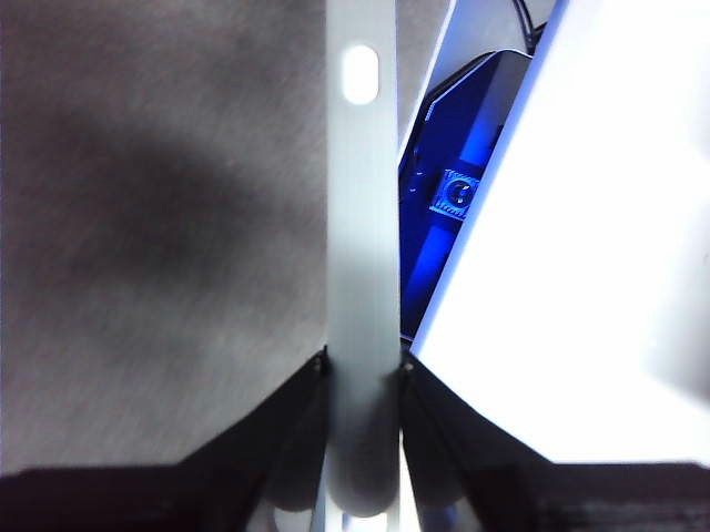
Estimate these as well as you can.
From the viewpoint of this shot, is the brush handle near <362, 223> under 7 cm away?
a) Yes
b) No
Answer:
b
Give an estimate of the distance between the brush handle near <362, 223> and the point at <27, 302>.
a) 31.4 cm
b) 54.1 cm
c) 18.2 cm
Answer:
c
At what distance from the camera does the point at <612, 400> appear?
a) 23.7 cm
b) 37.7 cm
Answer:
a
